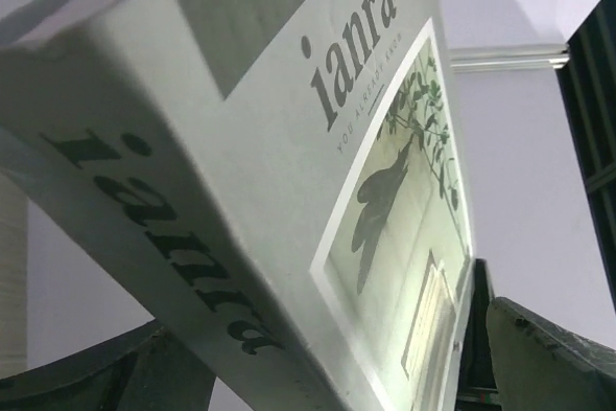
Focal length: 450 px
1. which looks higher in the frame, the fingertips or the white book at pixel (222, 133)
the white book at pixel (222, 133)
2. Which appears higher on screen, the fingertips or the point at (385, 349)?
the fingertips
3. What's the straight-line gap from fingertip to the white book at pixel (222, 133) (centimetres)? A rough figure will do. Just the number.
9
